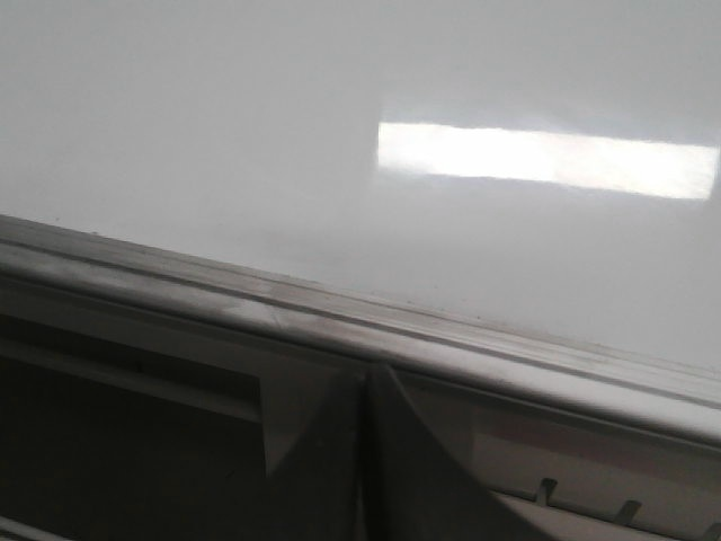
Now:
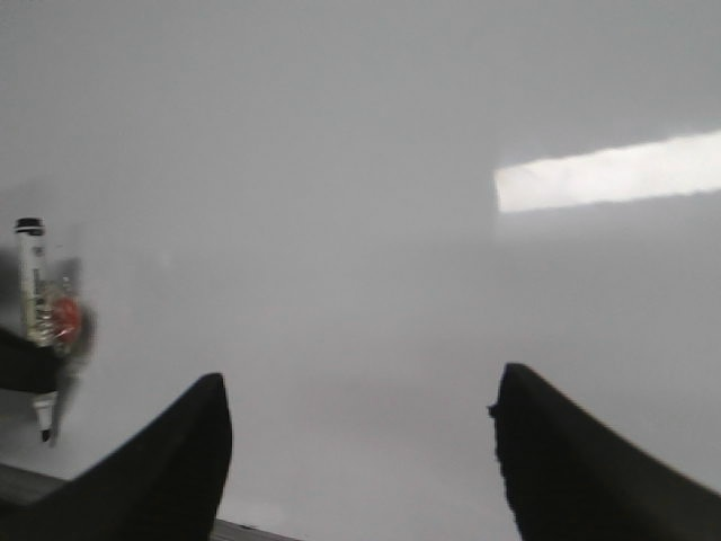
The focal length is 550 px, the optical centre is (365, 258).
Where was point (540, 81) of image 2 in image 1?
out of view
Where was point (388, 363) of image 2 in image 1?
[222, 52]
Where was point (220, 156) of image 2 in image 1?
out of view
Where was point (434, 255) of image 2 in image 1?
out of view
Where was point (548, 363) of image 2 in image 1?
[413, 71]
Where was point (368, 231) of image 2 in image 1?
out of view
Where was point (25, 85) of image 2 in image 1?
out of view
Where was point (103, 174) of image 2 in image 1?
out of view
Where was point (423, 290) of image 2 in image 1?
out of view
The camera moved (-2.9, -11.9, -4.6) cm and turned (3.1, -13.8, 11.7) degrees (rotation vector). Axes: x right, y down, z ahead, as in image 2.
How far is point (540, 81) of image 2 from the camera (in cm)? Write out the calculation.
In image 1: out of view, so can't triangulate
Estimated depth ≈ 29.3 cm
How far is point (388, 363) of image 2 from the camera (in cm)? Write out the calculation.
In image 1: (222, 52)
Lens distortion: small
With the camera's turn undone = (222, 52) rotated by (-3.1, 13.8, -11.7) degrees = (325, 111)
Parallax in y = 111 - 363 = -252 px
Pixels from centre = 111 - 258 = -147 px
Depth = (focal length × move down - pixels from centre × move ahead) / parallax = (550 × (-11.9) - (-147) × (-4.6)) / (-252) = (-6545 - 676.2) / (-252) = -7221.2 / (-252) = 28.7 cm
